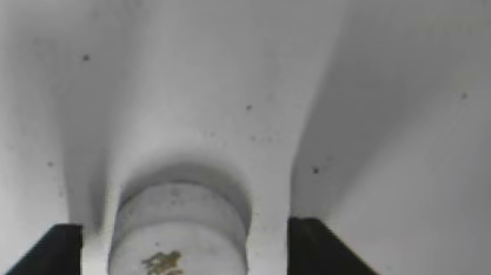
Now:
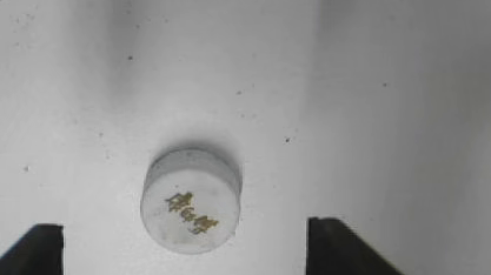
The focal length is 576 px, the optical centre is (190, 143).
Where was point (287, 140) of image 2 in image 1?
[316, 170]
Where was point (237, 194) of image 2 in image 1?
[243, 247]
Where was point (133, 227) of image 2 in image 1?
out of view
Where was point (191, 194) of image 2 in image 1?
[178, 253]
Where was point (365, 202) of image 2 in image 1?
[419, 251]
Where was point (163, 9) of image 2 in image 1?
out of view
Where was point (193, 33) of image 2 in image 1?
[181, 22]
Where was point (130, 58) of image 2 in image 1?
[86, 58]
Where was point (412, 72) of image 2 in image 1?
out of view
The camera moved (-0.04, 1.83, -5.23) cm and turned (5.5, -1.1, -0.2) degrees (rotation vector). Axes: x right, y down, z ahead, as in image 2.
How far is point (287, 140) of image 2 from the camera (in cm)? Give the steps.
Same point in image 1: (316, 170)
Lens distortion: small
With the camera's turn undone = (316, 170) rotated by (-5.5, 1.1, 0.2) degrees = (329, 227)
Shift in y = 227 - 140 = 87 px
Pixels from centre = 227 - 143 = 84 px
Depth = (focal length × move down - pixels from centre × move ahead) / shift = (576 × 1.83 - 84 × (-5.23)) / 87 = (1054.08 - (-439.32)) / 87 = 1493.4 / 87 = 17.2 cm
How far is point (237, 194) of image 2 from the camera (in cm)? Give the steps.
Same point in image 1: (243, 247)
Lens distortion: small
With the camera's turn undone = (243, 247) rotated by (-5.5, 1.1, 0.2) degrees = (255, 306)
Shift in y = 306 - 194 = 112 px
Pixels from centre = 306 - 143 = 163 px
Depth = (focal length × move down - pixels from centre × move ahead) / shift = (576 × 1.83 - 163 × (-5.23)) / 112 = (1054.08 - (-852.49)) / 112 = 1906.57 / 112 = 17.0 cm
